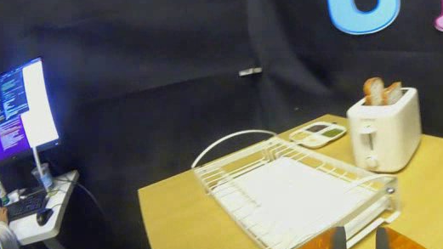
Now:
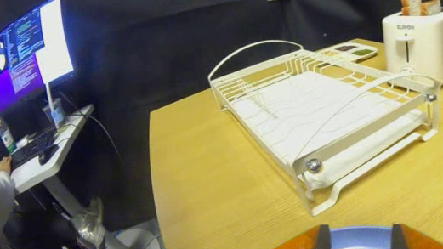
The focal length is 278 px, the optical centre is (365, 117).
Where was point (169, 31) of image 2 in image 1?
[149, 105]
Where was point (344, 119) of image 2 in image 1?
[318, 205]
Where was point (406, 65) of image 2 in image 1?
[370, 152]
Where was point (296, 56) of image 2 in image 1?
[270, 144]
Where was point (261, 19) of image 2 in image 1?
[235, 94]
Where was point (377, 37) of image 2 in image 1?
[345, 111]
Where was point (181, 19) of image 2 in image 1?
[160, 92]
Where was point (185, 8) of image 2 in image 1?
[163, 82]
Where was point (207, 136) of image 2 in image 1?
[198, 218]
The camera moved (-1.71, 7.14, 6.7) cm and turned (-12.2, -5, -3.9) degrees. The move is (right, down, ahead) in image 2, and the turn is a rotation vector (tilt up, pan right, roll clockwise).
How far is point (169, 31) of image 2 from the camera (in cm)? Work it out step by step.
Match in image 1: (149, 105)
Lens distortion: too large to triangulate
Estimated depth ≈ 76.7 cm
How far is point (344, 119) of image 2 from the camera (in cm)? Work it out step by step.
Match in image 1: (318, 205)
Lens distortion: too large to triangulate
Estimated depth ≈ 46.1 cm
